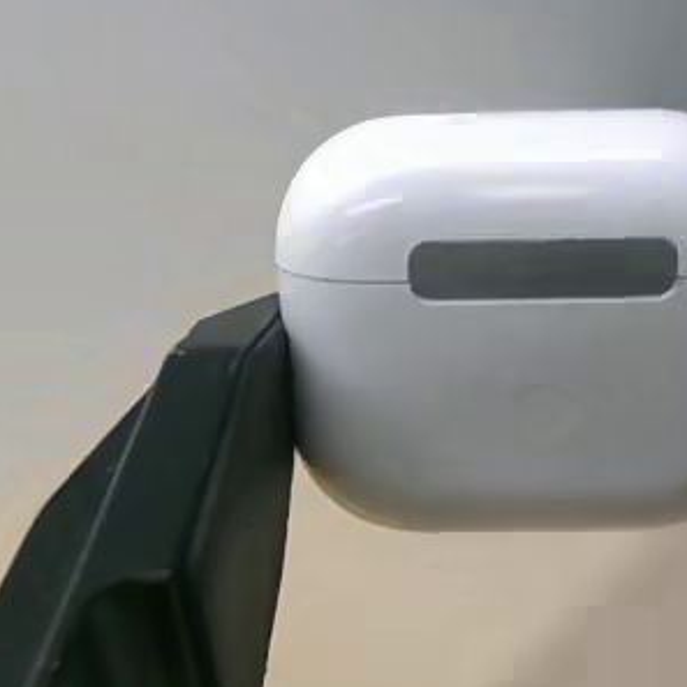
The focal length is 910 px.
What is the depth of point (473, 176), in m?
0.083
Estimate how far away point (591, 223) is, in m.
0.082
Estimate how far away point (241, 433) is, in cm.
7.4
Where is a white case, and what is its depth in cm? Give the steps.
Pixel: (535, 306)
Edges: (531, 115), (539, 526)
Size in the image = sqrt((539 - 531)**2 + (526 - 115)**2) = 411 px
Real size ~ 4.0 cm
Distance from the camera = focal length * real size / size in the image = 910 * 4.0 / 411 = 8.9 cm
